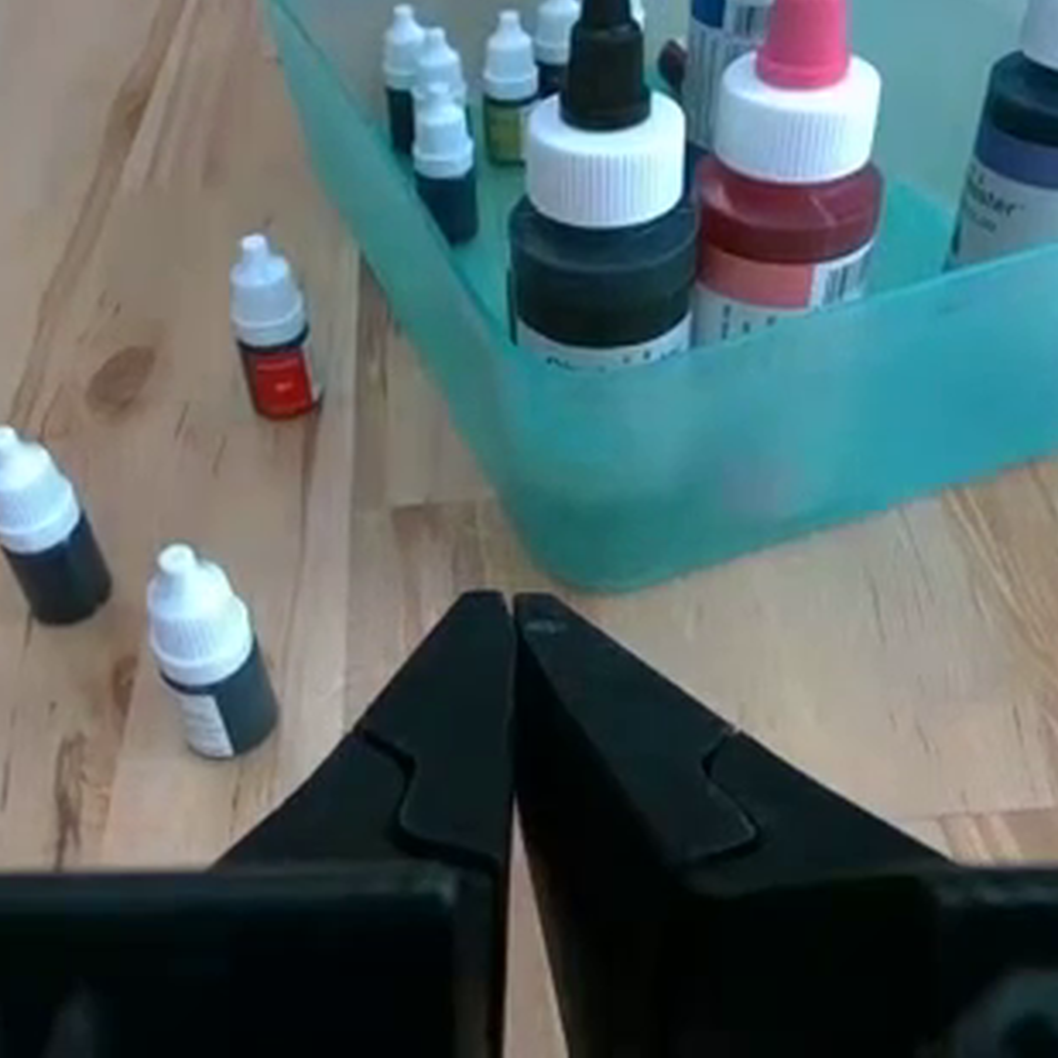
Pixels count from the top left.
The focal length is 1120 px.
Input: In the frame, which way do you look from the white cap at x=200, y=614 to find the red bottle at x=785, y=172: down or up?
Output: up
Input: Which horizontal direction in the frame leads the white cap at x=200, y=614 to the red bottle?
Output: right
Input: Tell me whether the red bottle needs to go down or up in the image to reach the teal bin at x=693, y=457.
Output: down
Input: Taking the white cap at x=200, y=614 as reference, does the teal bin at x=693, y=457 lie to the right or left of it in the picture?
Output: right
